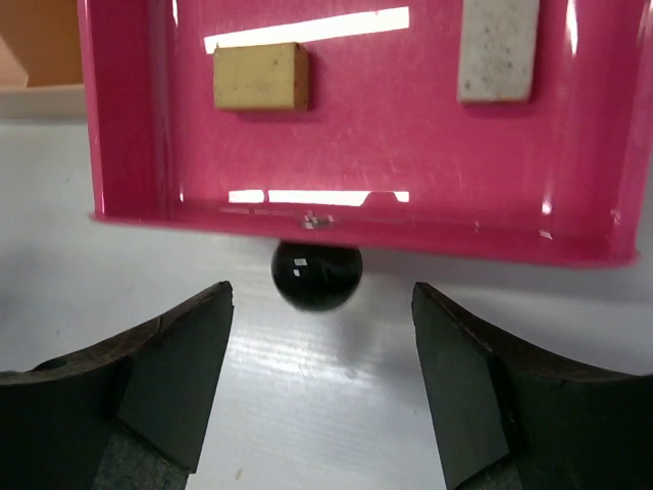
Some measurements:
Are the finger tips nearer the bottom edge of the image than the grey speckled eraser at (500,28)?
yes
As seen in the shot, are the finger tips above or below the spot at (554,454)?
above
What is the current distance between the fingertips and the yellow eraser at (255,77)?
about 7.8 centimetres
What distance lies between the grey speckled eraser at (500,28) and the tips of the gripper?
about 10.2 centimetres
